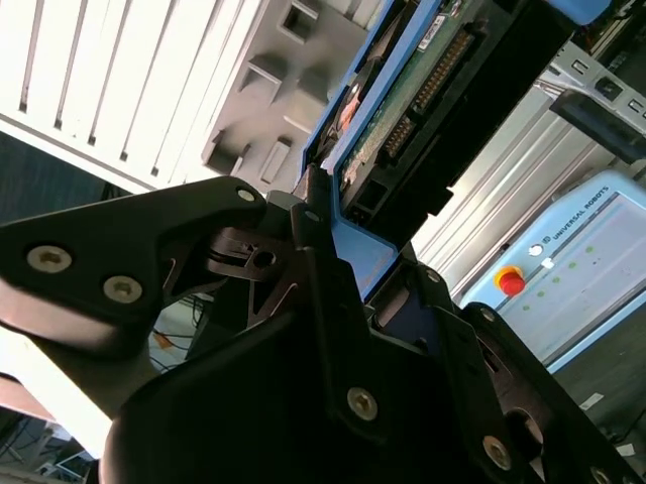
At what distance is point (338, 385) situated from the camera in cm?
6.8

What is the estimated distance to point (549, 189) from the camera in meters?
0.491

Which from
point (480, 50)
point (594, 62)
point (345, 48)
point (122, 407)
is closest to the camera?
point (122, 407)

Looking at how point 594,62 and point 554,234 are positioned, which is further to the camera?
point 554,234

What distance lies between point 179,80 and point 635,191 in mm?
529

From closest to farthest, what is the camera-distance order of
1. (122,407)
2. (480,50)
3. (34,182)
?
(122,407) < (480,50) < (34,182)

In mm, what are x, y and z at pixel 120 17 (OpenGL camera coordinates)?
(-208, 228, -408)

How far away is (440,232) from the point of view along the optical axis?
0.528 meters

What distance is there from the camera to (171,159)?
0.488 m

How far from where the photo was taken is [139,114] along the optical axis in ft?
1.510

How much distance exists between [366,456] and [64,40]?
20.33 inches

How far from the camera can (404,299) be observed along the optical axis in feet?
0.421

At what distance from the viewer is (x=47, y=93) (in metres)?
0.450

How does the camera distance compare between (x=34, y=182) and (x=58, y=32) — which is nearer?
(x=58, y=32)

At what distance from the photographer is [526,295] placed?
1.762 feet

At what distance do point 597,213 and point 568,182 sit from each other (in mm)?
49

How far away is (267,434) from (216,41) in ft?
1.445

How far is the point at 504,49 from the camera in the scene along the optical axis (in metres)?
0.112

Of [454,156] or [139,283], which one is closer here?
[139,283]

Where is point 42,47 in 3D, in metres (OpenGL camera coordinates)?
(-0.300, 0.205, -0.425)

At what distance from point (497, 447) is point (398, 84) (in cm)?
11.5

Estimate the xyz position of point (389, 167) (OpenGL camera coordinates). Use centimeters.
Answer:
(2.2, 2.3, -13.2)

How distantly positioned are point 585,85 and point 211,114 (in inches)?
14.24
